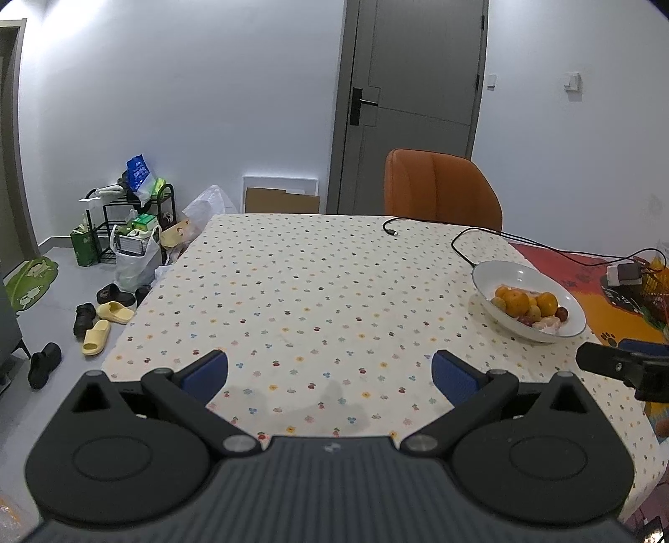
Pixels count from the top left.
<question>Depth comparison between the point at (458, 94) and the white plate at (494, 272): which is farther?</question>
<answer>point at (458, 94)</answer>
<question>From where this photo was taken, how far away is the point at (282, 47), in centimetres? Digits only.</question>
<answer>139.5</answer>
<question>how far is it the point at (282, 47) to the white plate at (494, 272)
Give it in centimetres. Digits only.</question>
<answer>168.9</answer>
